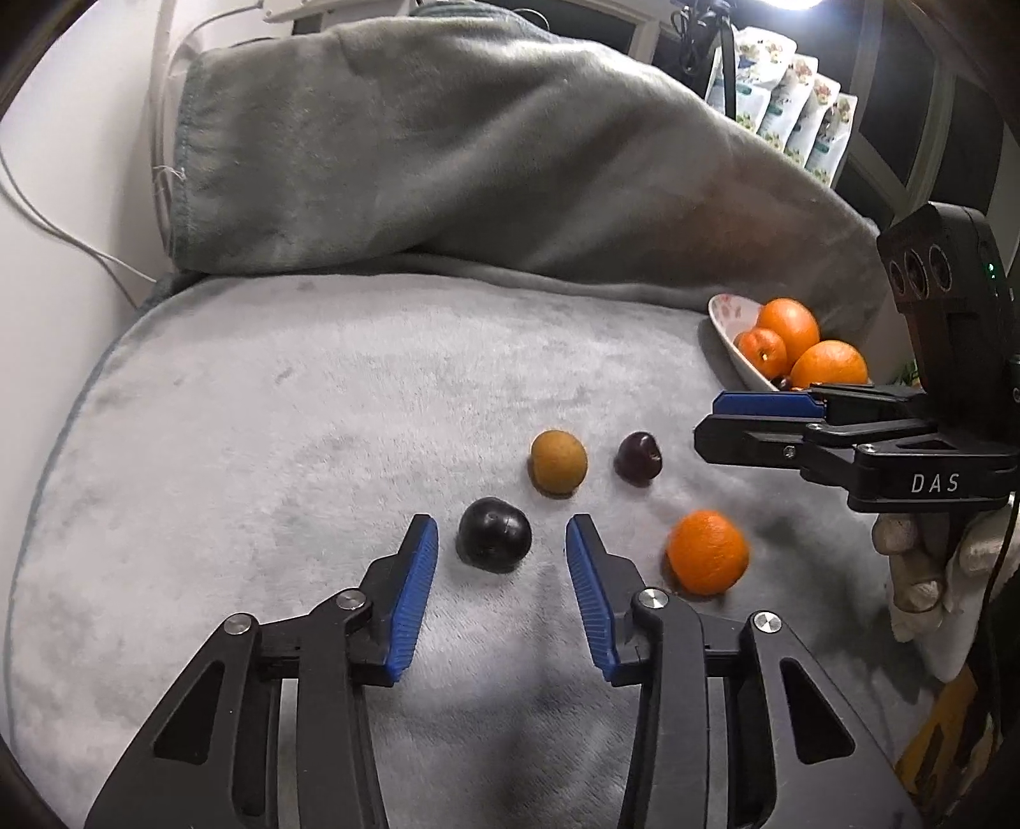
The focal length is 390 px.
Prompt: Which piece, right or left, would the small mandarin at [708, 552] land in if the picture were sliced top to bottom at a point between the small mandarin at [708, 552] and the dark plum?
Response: right

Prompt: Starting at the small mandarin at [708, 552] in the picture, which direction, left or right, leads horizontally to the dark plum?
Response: left

